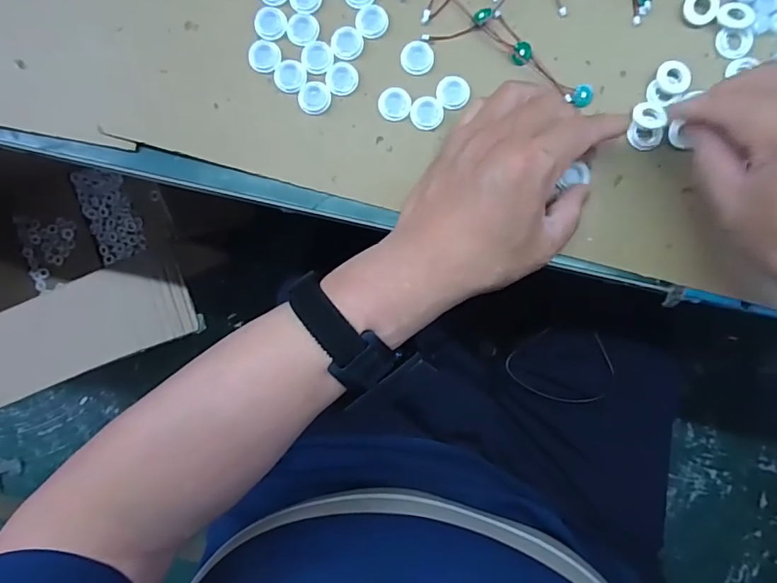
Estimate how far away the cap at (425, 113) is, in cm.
34.6
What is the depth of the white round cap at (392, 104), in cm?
34.6
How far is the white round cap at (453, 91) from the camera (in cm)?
34.4
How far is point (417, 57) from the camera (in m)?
0.34
